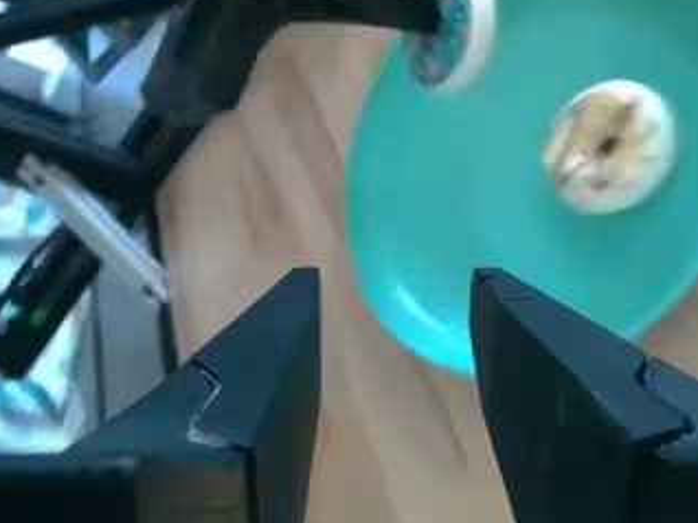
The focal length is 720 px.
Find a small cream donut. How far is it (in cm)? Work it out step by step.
Pixel: (611, 146)
Opposite edges: (561, 195), (659, 97)
Span in pixels = √((659 - 561)² + (195 - 97)²) = 139 px
Actual span ≈ 4.7 cm
Distance from the camera = focal length × actual span / span in pixels = 720 × 4.7 / 139 = 24.3 cm
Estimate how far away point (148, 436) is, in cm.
5.9
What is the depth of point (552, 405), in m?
0.08
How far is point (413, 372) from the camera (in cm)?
31.9
